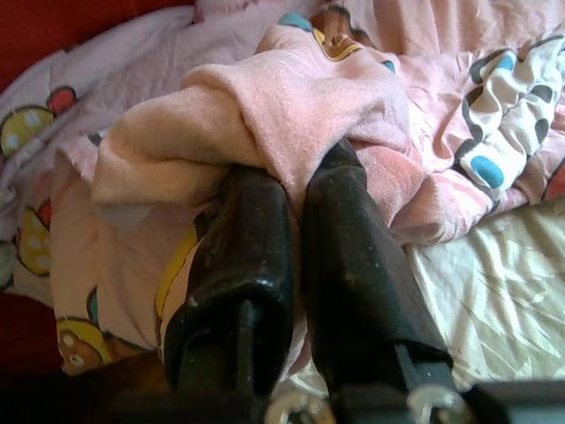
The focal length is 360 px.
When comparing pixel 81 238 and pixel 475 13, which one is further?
pixel 475 13

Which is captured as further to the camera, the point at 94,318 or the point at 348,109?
the point at 94,318

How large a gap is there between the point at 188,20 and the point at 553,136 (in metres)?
0.405

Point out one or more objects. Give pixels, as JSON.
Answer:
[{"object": "pink blanket", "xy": [301, 98]}]

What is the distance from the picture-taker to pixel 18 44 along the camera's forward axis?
0.342m

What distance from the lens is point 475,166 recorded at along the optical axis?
28.7 centimetres

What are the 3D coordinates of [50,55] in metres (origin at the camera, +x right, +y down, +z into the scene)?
(-0.245, -0.165, 0.378)

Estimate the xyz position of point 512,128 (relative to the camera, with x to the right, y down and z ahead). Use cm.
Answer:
(19.8, -6.8, 29.4)

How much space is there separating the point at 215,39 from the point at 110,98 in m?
0.123

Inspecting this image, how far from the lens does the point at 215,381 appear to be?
0.064 meters

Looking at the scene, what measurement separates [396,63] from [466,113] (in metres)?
0.082

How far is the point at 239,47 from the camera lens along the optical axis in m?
0.378

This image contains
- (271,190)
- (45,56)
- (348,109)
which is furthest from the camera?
(45,56)

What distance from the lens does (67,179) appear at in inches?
12.67

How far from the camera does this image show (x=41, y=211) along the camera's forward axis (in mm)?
338

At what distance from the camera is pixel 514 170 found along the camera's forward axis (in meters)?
0.289

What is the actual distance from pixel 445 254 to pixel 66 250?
0.342 metres

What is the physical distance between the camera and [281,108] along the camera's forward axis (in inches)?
2.96
